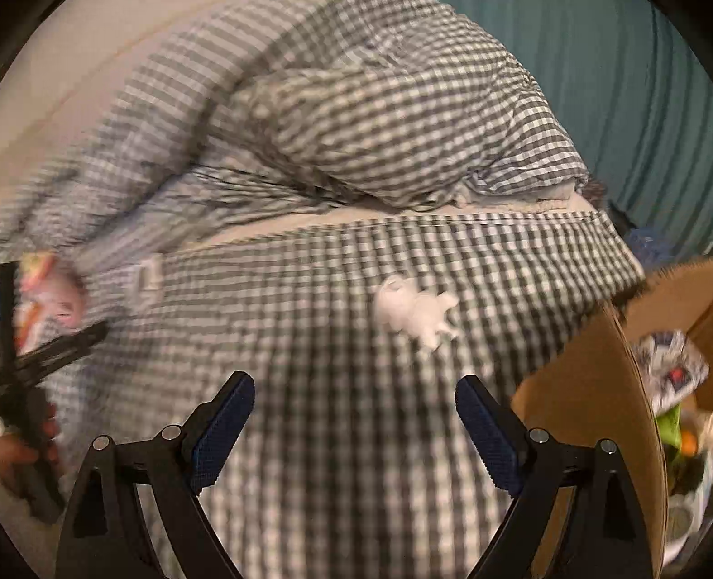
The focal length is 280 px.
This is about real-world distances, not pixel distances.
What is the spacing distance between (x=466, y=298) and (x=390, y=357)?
0.098m

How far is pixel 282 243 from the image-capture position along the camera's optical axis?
34.2 centimetres

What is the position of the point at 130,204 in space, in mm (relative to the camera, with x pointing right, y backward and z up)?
(-347, -310, 135)

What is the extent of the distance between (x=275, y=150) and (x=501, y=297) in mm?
312

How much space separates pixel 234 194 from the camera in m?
0.368

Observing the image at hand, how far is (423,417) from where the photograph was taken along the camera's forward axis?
0.646 feet

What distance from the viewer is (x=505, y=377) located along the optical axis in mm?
209

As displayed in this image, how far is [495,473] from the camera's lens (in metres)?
0.067

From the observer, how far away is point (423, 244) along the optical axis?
0.992 ft

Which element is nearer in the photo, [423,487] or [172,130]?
[423,487]

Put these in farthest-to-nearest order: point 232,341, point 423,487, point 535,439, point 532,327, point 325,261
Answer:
point 325,261 → point 232,341 → point 532,327 → point 423,487 → point 535,439

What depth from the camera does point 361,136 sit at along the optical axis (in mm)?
261

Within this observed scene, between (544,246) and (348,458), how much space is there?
30.9cm

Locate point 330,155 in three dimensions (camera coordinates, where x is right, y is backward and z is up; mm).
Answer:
(-28, -278, 145)

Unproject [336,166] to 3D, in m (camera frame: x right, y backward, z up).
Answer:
(-0.022, -0.291, 0.137)

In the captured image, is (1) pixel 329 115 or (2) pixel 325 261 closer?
(1) pixel 329 115

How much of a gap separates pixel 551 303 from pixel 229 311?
34.7 cm

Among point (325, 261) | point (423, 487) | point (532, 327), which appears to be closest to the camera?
point (423, 487)

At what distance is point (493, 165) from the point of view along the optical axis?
1.052 ft

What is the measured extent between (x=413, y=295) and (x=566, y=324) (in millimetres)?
169

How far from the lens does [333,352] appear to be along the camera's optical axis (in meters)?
0.245

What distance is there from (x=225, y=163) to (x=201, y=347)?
25.2 centimetres

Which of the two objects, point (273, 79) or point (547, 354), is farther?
point (273, 79)
